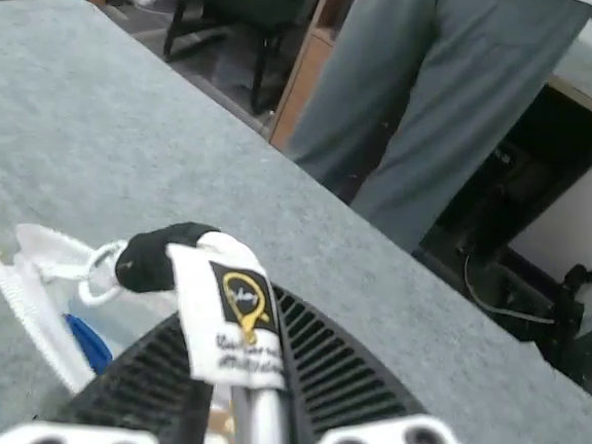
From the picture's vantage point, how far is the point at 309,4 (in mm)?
1673

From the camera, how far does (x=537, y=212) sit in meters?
1.561

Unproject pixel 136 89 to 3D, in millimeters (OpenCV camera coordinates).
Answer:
(-198, -163, 569)

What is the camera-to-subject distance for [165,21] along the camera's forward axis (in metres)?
1.998

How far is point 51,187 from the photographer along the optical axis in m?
0.434

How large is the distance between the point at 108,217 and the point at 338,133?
2.089ft

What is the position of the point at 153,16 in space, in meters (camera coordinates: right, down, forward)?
(-0.614, -0.885, 1.985)

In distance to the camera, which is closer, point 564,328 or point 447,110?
point 447,110

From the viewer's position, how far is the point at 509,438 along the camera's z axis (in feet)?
1.419

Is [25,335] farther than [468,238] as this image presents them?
No

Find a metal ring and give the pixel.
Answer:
[102,269]

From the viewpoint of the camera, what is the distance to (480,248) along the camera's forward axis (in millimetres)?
1717

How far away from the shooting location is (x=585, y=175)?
58.48 inches

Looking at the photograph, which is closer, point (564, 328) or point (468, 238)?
point (564, 328)

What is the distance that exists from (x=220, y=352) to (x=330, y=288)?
15.06 inches

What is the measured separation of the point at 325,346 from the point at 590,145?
61.14 inches

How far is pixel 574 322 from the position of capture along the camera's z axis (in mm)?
1474
